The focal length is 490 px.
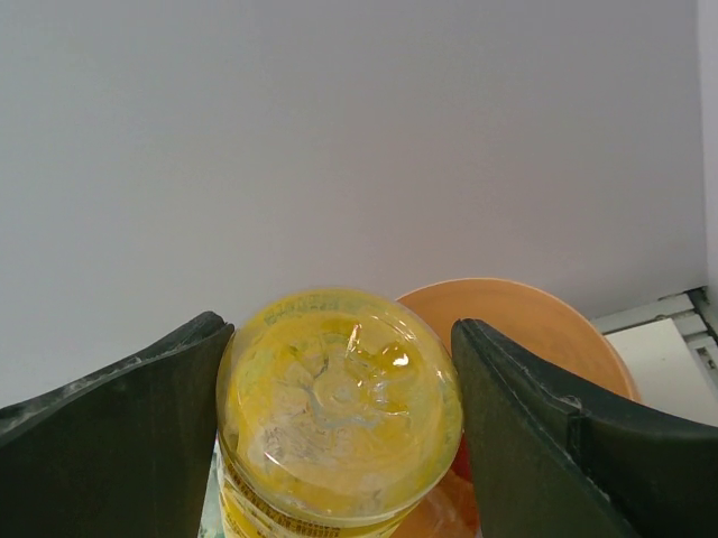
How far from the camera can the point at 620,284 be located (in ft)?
1.788

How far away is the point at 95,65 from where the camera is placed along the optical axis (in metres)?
0.358

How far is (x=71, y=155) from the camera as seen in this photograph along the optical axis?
41.8 centimetres

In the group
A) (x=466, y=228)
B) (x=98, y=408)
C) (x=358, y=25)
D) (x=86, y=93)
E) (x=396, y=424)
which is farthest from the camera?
(x=466, y=228)

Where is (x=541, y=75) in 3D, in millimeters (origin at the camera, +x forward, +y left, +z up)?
(369, -139, 147)

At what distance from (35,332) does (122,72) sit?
40.6 centimetres

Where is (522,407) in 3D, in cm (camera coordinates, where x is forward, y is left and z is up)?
(9.1, -3.1, -2.6)

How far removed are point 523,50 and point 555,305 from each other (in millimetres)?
187

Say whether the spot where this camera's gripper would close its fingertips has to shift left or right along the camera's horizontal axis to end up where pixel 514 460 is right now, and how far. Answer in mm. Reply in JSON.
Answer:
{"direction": "right", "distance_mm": 36}

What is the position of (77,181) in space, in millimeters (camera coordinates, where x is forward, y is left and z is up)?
(438, 259, 81)

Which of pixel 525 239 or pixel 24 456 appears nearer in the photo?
pixel 24 456

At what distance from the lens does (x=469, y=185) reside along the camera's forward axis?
0.446m

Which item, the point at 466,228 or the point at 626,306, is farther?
the point at 626,306

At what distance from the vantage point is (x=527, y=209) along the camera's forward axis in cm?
46.7

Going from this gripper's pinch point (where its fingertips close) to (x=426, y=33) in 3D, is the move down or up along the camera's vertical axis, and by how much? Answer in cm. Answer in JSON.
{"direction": "up", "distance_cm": 18.6}

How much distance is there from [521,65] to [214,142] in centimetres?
25.4

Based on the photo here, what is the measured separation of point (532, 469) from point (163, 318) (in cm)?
57.4

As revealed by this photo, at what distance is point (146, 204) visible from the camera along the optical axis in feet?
1.508

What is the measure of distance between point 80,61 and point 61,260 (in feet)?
0.807

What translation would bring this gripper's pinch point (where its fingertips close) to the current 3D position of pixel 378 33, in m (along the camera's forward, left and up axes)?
(0.194, -0.019, 0.186)

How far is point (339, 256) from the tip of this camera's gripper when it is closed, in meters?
0.367

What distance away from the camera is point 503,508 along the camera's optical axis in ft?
0.337

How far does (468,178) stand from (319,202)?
0.139 meters

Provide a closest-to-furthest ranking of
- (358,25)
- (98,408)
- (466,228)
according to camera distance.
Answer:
(98,408) < (358,25) < (466,228)

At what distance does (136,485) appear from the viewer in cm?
8.3

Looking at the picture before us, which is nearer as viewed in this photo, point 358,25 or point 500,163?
point 358,25

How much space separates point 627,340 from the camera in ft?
1.776
